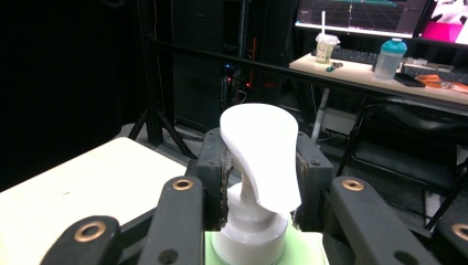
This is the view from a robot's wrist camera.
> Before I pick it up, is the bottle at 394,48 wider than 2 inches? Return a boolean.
true
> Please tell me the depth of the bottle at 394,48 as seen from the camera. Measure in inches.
37
